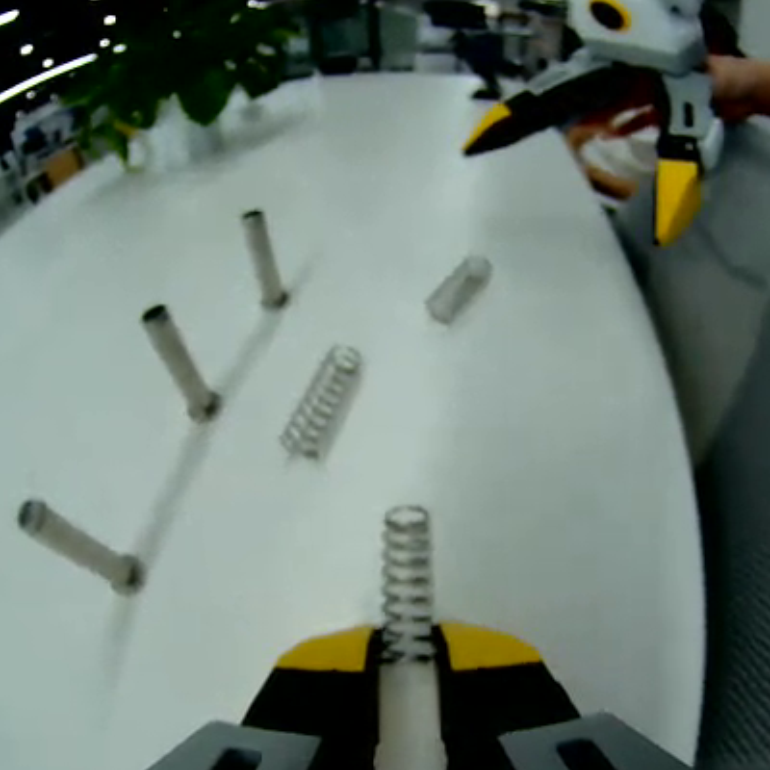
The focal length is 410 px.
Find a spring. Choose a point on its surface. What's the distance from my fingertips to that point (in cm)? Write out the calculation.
Where the fingertips would meet: at (407, 628), depth ≈ 11.6 cm
Spring: at (409, 524), depth ≈ 13.9 cm
Forward = object depth - fingertip depth = 13.9 - 11.6 = 2.3 cm
Right of the fingertips ≈ 0.1 cm
Down from the fingertips ≈ -2.8 cm
Total distance = √(forward² + right² + down²) = √(2.3² + 0.1² + (-2.8)²) = 3.6 cm
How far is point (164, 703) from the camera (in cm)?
10.3
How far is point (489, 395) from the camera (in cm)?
17.4
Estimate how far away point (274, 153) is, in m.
0.420
